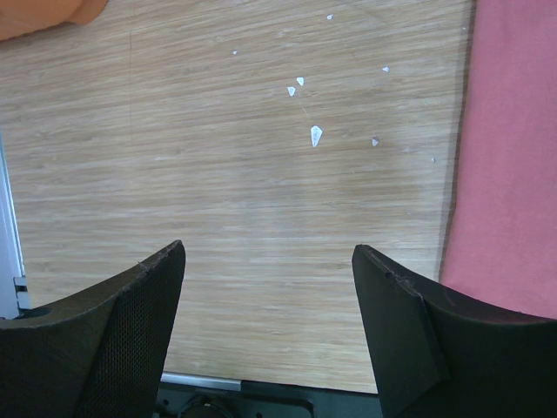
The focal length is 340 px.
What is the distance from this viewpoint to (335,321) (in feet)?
0.96

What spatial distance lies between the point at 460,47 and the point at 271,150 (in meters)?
0.16

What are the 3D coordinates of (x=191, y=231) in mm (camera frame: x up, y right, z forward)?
(-19, -83, 320)

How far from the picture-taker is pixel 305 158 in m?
0.28

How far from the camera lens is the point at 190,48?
295mm

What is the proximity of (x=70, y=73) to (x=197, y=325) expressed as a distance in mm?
277

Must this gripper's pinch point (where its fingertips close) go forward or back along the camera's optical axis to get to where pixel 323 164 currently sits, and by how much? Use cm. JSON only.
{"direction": "forward", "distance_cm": 12.9}

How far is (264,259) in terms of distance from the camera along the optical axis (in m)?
0.30

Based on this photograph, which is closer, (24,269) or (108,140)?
(108,140)

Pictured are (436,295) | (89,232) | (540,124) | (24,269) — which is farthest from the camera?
(24,269)

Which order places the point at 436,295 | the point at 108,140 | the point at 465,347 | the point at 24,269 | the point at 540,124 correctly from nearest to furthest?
1. the point at 465,347
2. the point at 436,295
3. the point at 540,124
4. the point at 108,140
5. the point at 24,269

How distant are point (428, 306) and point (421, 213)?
195mm

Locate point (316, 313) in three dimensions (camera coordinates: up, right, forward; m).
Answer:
(-0.090, 0.032, 0.298)

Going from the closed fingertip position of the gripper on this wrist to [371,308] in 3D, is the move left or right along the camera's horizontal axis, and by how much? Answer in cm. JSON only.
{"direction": "right", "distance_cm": 3.7}

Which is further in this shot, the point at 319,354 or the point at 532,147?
the point at 319,354

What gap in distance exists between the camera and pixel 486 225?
249 millimetres

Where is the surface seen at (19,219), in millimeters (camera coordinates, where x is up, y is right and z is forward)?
(-10, -291, 378)

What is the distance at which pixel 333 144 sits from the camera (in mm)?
274

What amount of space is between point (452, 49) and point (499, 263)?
0.521ft

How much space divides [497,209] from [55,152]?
1.344 feet

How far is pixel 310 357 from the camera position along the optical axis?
305 mm

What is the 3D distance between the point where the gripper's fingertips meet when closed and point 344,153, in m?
0.15

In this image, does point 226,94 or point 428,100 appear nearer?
point 428,100

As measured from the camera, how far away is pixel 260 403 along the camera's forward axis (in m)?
0.32

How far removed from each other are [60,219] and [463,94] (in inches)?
15.59

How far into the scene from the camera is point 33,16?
11.32 inches

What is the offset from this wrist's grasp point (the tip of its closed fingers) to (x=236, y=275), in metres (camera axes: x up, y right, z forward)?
(-0.041, -0.036, 0.164)
